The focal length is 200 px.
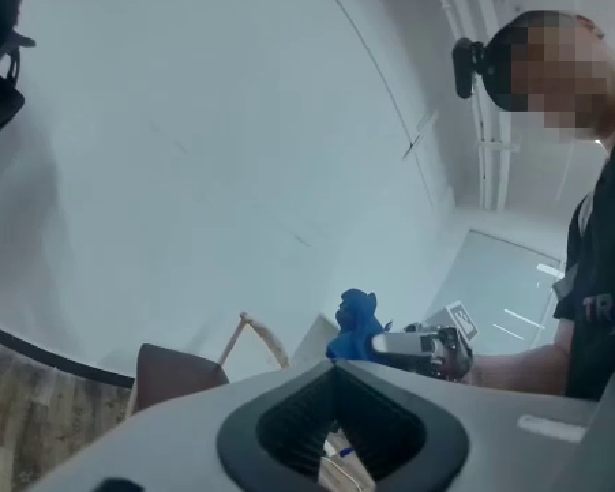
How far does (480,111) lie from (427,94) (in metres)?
0.423

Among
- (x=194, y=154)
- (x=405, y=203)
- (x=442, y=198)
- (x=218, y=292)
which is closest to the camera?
(x=194, y=154)

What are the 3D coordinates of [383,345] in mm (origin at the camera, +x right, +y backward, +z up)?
(79, -191, -104)

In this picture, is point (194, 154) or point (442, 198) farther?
point (442, 198)

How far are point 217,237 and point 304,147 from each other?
0.558m

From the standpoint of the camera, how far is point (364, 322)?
8.33 inches

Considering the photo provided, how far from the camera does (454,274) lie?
182.3 centimetres

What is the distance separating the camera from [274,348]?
66.1cm

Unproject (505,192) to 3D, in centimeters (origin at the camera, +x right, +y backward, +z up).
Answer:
(196.5, -153.2, 59.4)

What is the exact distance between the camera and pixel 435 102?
52.90 inches

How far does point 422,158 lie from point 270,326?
1.635m

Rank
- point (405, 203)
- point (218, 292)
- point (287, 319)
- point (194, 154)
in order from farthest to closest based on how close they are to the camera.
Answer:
point (405, 203) → point (287, 319) → point (218, 292) → point (194, 154)

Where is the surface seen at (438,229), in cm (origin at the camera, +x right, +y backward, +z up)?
(135.9, -190.8, 19.4)

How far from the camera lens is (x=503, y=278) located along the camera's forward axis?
149.6 cm

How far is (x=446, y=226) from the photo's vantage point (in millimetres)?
2015

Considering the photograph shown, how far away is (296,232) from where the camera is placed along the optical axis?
103.2cm

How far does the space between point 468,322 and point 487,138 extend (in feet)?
6.088

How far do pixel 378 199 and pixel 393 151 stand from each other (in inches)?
13.46

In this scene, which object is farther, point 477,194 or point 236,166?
point 477,194

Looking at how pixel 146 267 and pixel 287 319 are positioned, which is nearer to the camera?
pixel 146 267

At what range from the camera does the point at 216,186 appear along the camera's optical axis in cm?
76.7

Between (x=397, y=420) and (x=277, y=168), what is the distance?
3.073 feet

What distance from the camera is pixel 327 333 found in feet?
4.527
